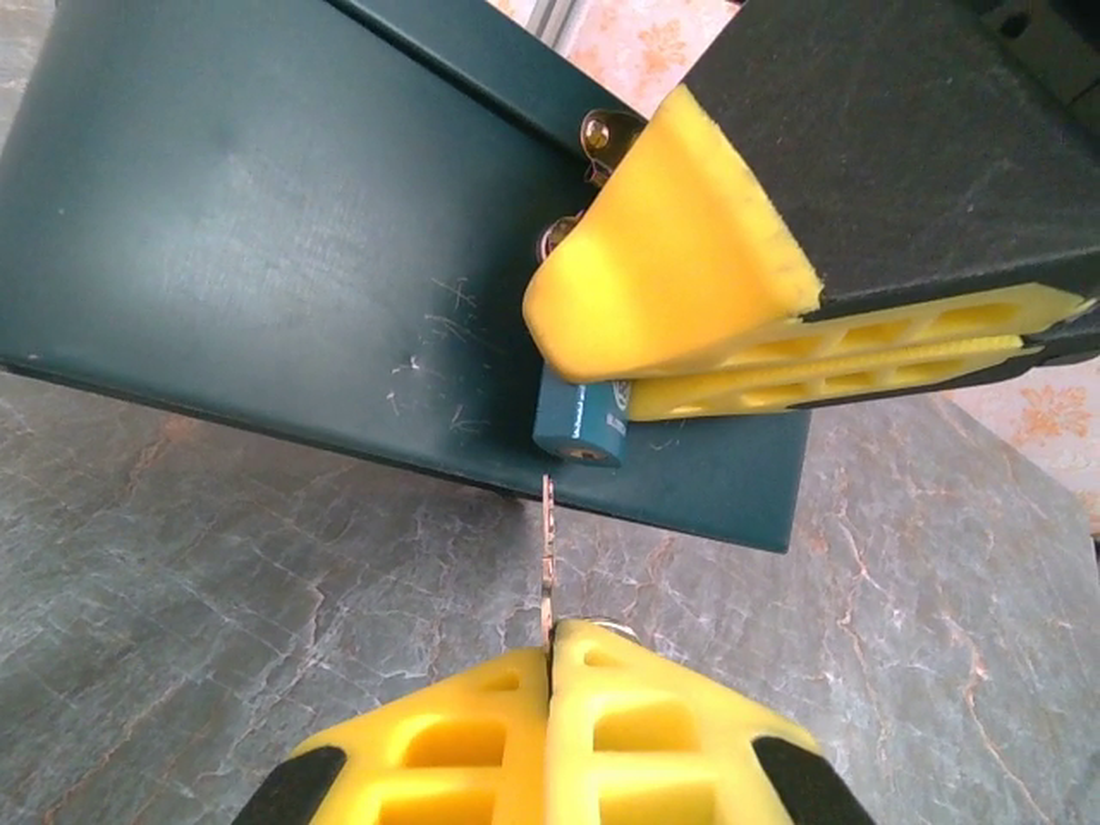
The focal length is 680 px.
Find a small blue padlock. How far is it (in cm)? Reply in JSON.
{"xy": [581, 416], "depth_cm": 10.2}
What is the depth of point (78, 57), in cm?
8.3
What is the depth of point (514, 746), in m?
0.064
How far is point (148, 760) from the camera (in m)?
0.151
